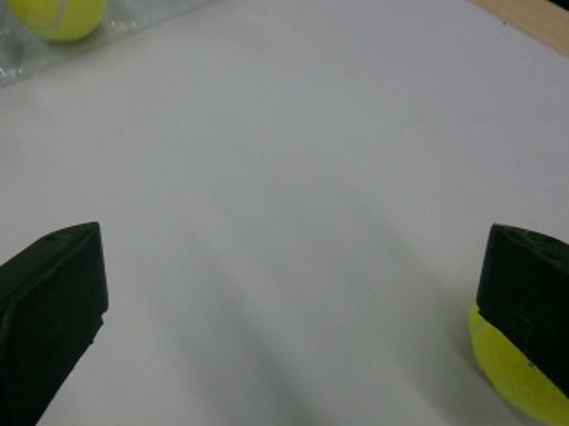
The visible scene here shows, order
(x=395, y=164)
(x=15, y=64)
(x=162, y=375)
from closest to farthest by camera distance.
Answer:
(x=162, y=375), (x=395, y=164), (x=15, y=64)

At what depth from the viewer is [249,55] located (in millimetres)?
281

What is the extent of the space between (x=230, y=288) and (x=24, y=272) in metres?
0.131

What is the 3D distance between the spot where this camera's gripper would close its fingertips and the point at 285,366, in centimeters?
8.7

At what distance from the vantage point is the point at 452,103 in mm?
265

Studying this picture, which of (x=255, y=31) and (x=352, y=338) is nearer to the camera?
(x=352, y=338)

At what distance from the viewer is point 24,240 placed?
195 mm

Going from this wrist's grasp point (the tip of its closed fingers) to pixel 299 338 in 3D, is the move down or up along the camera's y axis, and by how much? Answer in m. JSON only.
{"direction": "down", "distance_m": 0.052}

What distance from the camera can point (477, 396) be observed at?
173mm

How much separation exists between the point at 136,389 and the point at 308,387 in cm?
7.5

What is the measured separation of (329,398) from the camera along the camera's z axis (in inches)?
6.61

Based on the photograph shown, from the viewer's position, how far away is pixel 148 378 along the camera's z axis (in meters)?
0.166

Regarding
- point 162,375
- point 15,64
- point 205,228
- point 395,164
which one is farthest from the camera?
point 15,64

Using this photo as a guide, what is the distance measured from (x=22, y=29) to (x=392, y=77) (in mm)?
270

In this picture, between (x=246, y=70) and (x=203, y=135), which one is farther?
(x=246, y=70)

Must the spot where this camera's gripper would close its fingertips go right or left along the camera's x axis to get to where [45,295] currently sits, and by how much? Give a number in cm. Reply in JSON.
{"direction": "left", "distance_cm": 4.2}

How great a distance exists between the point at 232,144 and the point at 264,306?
4.07 inches

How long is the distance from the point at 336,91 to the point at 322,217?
0.331 ft

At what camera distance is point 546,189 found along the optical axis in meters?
0.233

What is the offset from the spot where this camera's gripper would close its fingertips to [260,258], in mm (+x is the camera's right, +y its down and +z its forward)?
(-14, 17, 87)

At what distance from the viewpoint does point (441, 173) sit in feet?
0.770

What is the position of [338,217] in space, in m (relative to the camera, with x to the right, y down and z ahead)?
(0.029, 0.002, 0.215)

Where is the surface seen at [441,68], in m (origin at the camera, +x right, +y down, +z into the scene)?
(0.113, -0.104, 0.284)

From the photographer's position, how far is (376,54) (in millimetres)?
289

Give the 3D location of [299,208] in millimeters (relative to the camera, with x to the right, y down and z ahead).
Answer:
(8, -2, 216)

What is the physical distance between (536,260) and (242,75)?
232mm

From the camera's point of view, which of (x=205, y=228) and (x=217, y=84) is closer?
(x=205, y=228)
